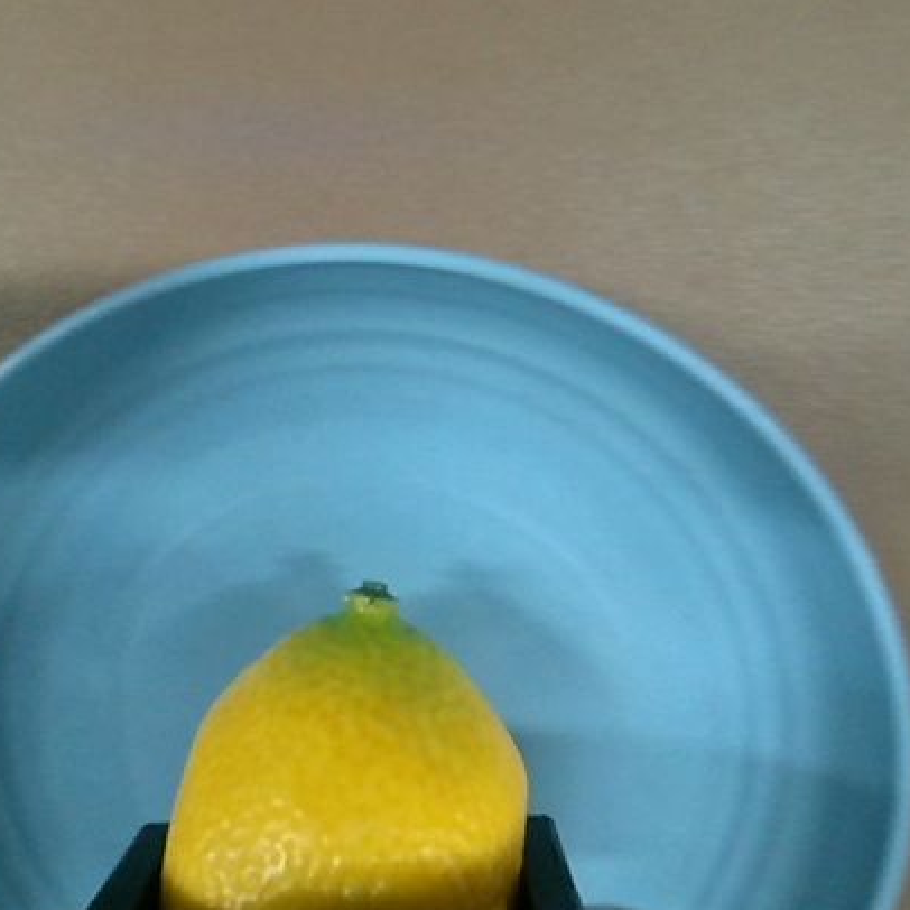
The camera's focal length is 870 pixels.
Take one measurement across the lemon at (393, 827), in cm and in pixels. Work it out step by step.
True size ≈ 5.4 cm
Opposite edges: (169, 827), (525, 827)
Size in the image = 525 - 169 = 356 px
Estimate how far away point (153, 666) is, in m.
0.177
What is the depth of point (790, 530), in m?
0.149
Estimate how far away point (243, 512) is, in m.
0.168
